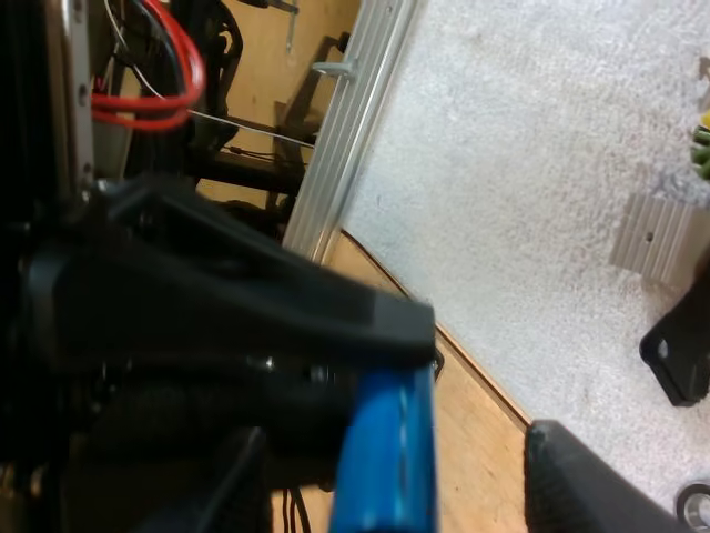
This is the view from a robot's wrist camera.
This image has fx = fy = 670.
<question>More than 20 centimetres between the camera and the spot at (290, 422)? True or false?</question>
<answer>false</answer>
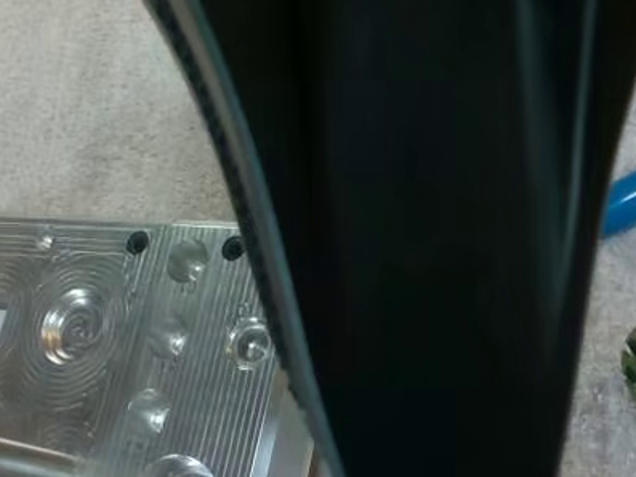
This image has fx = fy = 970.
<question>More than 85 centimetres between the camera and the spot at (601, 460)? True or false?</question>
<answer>false</answer>
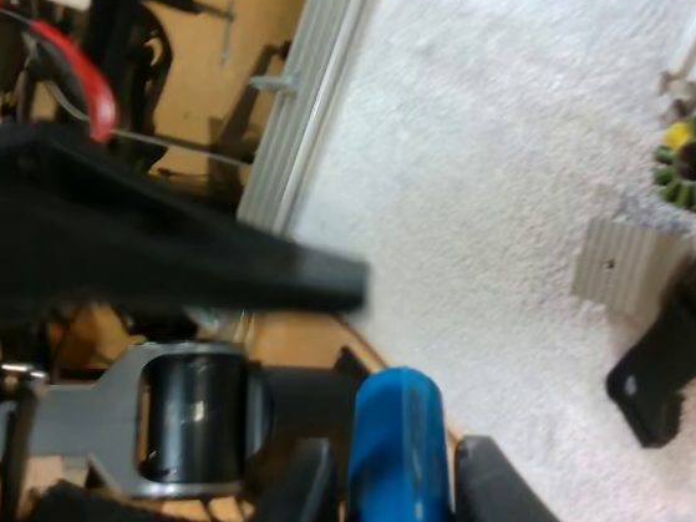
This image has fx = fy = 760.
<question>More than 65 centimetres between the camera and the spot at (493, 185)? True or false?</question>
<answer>false</answer>
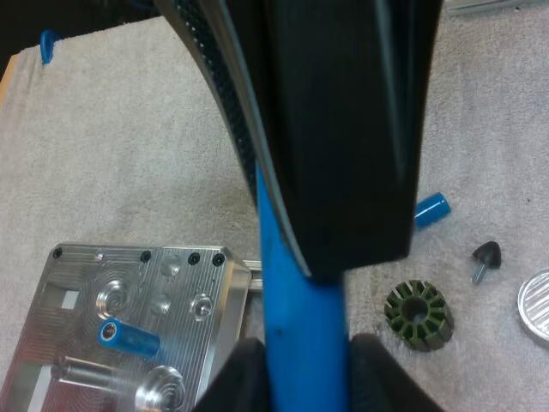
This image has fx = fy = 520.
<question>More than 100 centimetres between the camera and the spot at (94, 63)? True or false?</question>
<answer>false</answer>
